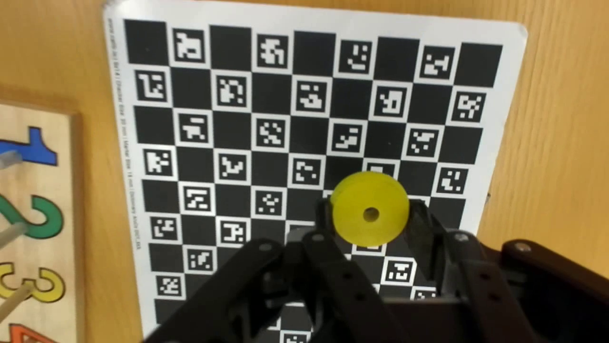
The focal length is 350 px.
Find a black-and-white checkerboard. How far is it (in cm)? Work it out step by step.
Location: (229, 128)
Opposite edges: (125, 168), (504, 120)
Size in the image = √((504 - 125)² + (168 - 120)²) = 382 px
Physical size ≈ 20.1 cm
Depth = focal length · physical size / size in the image = 350 · 20.1 / 382 = 18.4 cm
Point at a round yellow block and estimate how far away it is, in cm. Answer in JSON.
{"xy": [369, 190], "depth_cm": 15.6}
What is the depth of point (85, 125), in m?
0.18
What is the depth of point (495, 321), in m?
0.08
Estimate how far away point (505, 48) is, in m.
0.17
